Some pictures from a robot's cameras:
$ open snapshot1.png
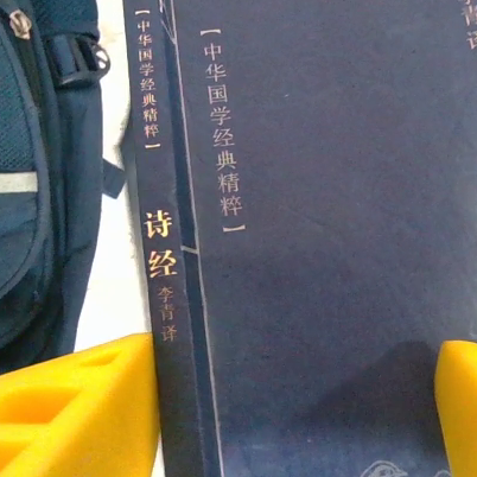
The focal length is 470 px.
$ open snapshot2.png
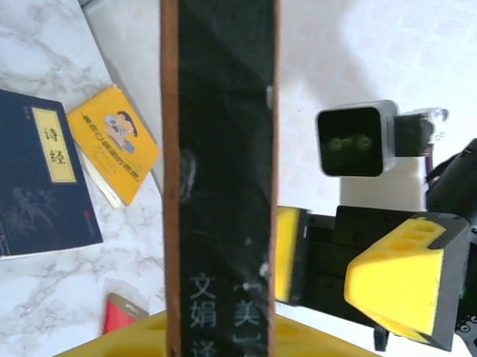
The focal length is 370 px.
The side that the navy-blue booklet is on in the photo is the left.
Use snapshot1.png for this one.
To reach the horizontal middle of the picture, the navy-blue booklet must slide left.
